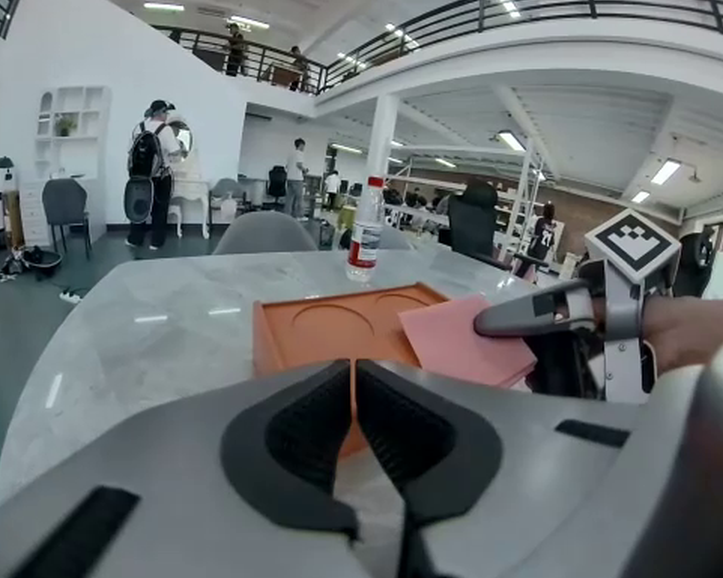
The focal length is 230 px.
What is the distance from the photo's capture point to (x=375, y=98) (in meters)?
2.69

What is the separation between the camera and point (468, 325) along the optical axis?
0.22 metres

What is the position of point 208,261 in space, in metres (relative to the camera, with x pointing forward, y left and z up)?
(0.441, 0.339, 0.051)

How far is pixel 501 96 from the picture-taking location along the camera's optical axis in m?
1.94

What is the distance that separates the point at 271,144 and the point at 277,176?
0.72 meters

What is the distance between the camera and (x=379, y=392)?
9.3 cm

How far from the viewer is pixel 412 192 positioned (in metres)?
3.47

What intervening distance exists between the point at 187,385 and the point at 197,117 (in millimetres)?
3467

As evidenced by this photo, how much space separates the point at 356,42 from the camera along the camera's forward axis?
2.75 meters

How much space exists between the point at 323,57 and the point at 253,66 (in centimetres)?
150.7

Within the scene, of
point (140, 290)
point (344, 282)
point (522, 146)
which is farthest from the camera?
point (522, 146)

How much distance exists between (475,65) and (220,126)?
125.82 inches

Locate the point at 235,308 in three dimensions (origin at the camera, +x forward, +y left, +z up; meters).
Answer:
(0.329, 0.196, -0.035)

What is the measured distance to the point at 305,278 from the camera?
1.556 feet

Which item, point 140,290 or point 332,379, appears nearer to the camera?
point 332,379

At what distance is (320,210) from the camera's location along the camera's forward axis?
4.76 m

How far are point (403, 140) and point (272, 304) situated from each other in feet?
17.46

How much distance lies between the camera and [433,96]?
8.626 ft

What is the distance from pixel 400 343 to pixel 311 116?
17.087 feet

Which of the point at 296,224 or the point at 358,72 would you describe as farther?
the point at 358,72

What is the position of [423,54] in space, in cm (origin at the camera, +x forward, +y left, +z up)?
(180.7, -79.2, 274.3)

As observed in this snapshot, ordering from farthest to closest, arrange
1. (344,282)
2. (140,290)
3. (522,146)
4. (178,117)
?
1. (522,146)
2. (178,117)
3. (344,282)
4. (140,290)

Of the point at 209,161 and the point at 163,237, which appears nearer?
the point at 163,237
